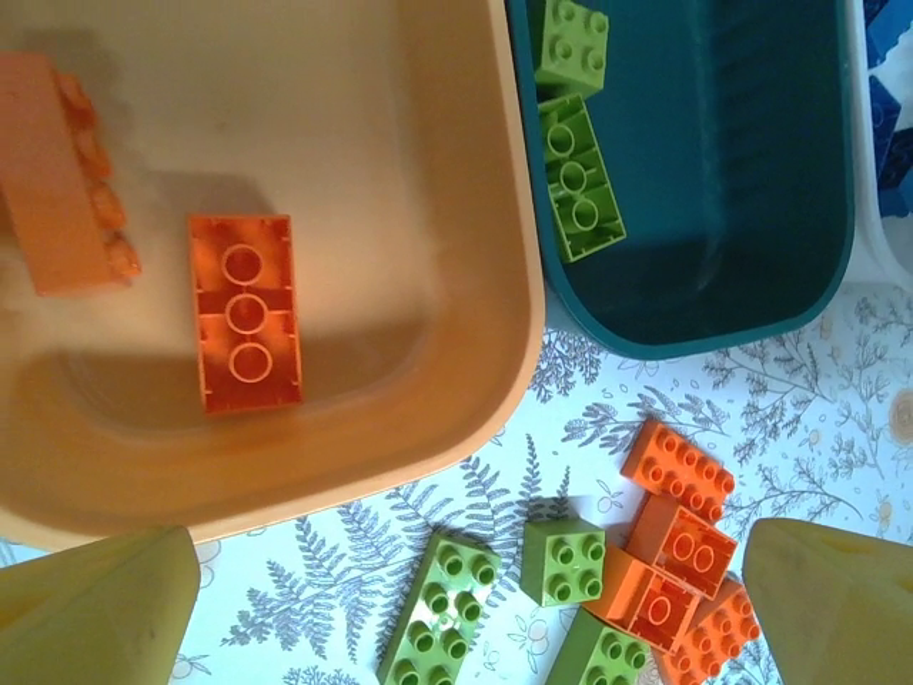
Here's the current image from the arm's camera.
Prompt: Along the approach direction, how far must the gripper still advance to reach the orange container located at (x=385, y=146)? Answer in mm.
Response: 161 mm.

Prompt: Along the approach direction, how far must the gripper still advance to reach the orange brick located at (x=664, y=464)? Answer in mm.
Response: 153 mm.

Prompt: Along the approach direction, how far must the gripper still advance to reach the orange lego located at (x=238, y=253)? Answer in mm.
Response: 105 mm.

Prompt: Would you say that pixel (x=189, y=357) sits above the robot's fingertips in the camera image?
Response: Yes.

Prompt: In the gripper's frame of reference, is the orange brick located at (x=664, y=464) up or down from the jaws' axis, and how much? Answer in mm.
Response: 103 mm down.

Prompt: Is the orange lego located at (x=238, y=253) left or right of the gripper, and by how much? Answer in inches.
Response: 2.9 in to the left.

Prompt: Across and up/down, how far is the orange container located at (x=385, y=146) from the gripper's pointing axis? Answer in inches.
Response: 1.3 in to the left, 1.8 in up.

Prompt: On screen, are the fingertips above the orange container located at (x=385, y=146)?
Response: No.

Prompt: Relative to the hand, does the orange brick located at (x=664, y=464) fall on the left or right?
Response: Right.

